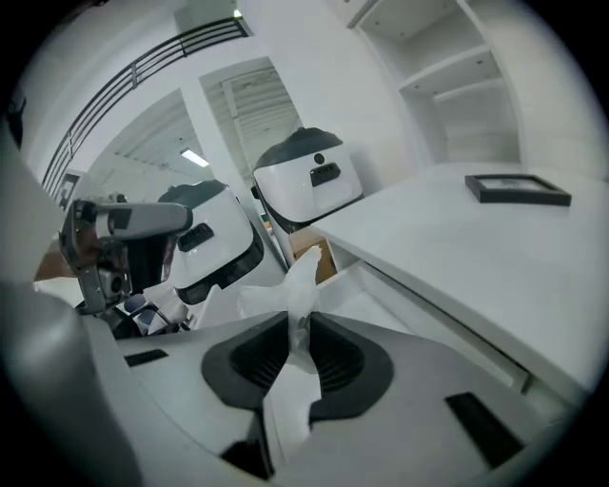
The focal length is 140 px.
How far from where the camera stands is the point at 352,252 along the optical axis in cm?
16.9

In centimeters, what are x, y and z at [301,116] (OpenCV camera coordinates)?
(-3.4, -124.4, 117.2)

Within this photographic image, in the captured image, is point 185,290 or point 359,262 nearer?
point 359,262

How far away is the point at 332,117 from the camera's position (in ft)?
2.730

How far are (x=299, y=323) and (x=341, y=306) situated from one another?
10.20 inches

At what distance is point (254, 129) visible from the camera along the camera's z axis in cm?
292.9

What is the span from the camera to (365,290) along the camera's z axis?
331 mm

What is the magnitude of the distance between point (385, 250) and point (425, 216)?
86 millimetres

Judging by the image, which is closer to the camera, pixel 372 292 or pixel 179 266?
pixel 372 292

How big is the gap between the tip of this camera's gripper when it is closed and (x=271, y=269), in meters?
0.705

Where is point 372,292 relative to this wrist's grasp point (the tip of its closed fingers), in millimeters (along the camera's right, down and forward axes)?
(163, 66, 195)

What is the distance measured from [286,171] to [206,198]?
0.385 meters

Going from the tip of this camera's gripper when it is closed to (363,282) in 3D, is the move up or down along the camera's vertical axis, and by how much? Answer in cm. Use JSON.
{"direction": "down", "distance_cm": 4.6}

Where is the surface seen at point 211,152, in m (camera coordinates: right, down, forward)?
(-0.871, -0.828, 1.086)

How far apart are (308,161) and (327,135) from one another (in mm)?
201

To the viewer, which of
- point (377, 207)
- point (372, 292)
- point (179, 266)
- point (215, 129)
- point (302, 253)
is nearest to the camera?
point (377, 207)

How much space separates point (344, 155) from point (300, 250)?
60.0cm

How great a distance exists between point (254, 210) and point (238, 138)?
2.883 m

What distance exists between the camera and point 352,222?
0.728 ft

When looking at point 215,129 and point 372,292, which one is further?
point 215,129

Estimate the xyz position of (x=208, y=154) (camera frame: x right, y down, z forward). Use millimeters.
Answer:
(-900, -813, 1085)

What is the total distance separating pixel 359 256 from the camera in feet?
0.514

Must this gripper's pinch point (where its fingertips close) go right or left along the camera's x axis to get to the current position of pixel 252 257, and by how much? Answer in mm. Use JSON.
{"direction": "left", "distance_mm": 257}

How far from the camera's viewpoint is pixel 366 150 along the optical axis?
0.754 metres

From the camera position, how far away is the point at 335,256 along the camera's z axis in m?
0.316

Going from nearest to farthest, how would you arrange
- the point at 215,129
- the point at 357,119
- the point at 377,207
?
the point at 377,207
the point at 357,119
the point at 215,129

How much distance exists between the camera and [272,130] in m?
3.404
